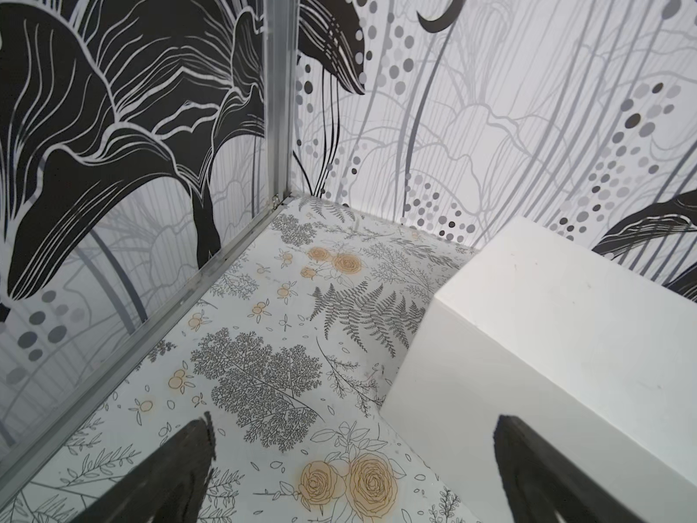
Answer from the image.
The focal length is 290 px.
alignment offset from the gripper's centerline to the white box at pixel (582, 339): right: 12.9 centimeters, down: 2.0 centimeters
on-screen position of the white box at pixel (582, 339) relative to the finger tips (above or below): above
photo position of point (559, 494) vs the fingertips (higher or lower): lower
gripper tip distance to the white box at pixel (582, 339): 14.5 centimeters
